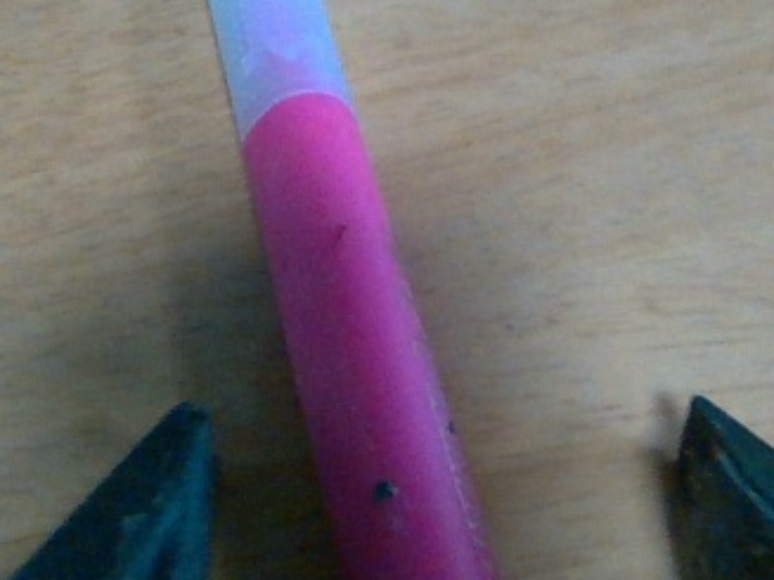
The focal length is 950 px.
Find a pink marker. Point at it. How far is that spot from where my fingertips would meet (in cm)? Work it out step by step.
Where the fingertips would meet: pixel (435, 433), depth ≈ 10.2 cm
Pink marker: pixel (342, 323), depth ≈ 10.0 cm
Ahead = object depth - fingertip depth = 10.0 - 10.2 = -0.2 cm
Right of the fingertips ≈ -1.0 cm
Down from the fingertips ≈ -1.2 cm
Total distance = √(ahead² + right² + down²) = √((-0.2)² + (-1.0)² + (-1.2)²) = 1.6 cm
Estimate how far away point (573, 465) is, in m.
0.11
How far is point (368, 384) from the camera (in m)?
0.10
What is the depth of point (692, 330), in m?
0.11
